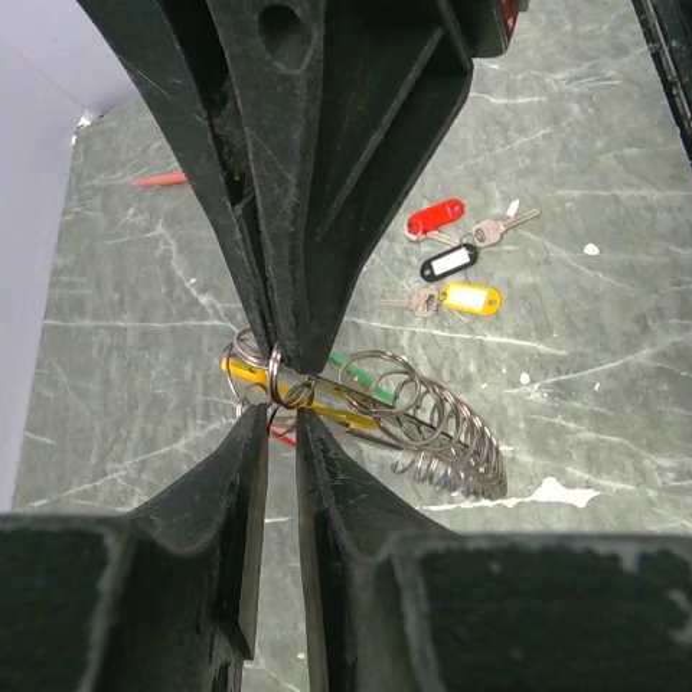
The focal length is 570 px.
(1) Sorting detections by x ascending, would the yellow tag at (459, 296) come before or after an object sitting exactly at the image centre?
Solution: after
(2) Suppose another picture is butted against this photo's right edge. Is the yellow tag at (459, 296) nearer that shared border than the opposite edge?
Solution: yes
